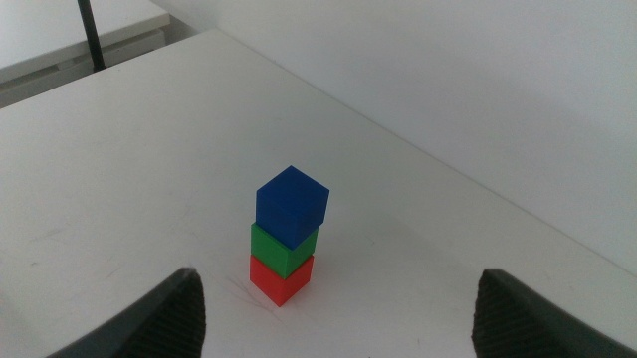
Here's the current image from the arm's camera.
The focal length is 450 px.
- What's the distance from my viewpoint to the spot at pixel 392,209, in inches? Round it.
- around 25 in
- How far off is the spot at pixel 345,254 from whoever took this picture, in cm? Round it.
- around 58 cm
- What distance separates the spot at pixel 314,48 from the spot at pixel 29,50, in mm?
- around 486 mm
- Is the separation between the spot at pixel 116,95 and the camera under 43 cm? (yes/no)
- no
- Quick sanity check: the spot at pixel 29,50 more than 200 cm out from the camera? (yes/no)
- no
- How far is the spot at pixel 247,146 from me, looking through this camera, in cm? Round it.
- around 69 cm
